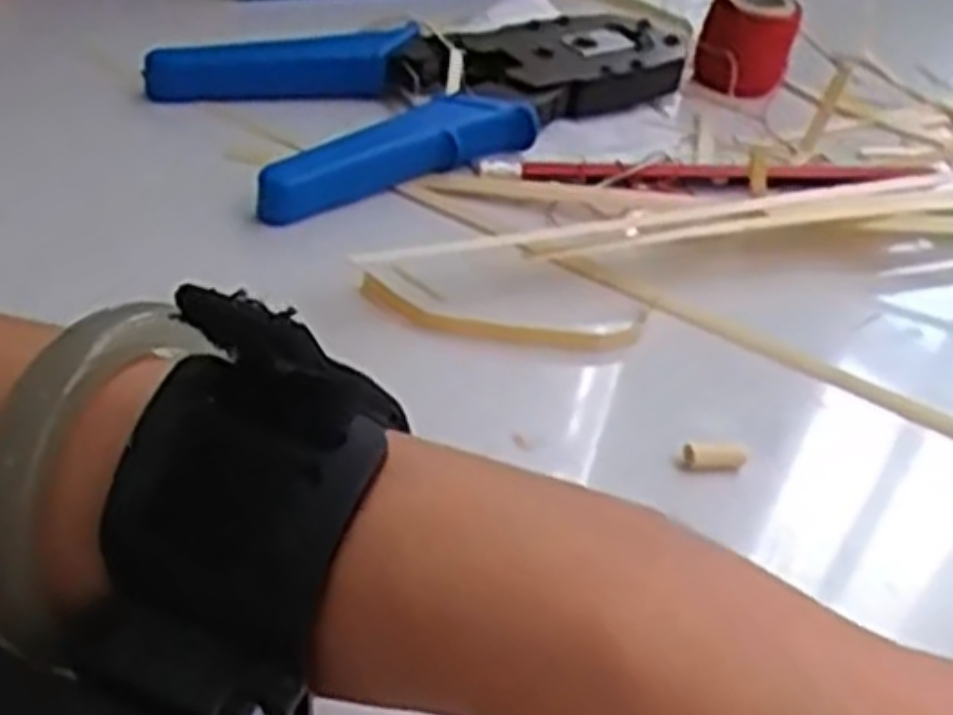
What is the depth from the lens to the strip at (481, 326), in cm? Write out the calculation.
Edges: (361, 294), (639, 335)
Actual span parallel to the image plane ~ 8.0 cm
Span in pixels = sqrt((639 - 361)**2 + (335 - 294)**2) = 281 px
Focal length ~ 1220 px
Depth = focal length * actual span / span in pixels = 1220 * 8.0 / 281 = 34.7 cm
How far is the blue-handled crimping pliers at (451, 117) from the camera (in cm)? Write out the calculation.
Edges: (148, 100), (686, 44)
Actual span parallel to the image plane ~ 19.6 cm
Span in pixels = sqrt((686 - 148)**2 + (100 - 44)**2) = 541 px
Depth = focal length * actual span / span in pixels = 1220 * 19.6 / 541 = 44.2 cm
